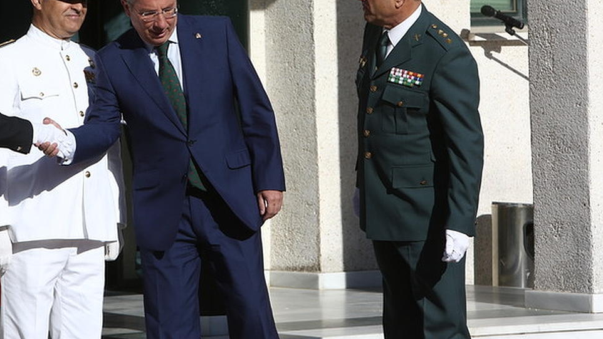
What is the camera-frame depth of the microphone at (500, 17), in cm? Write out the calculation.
Edges: (480, 8), (524, 26)
Actual size across the line of sight ≈ 34.7 cm
Size in the image = √((524 - 480)² + (26 - 8)²) = 48 px
Focal length ≈ 3030 px
Distance = focal length · actual size / size in the image = 3030 · 34.7 / 48 = 2190.4 cm
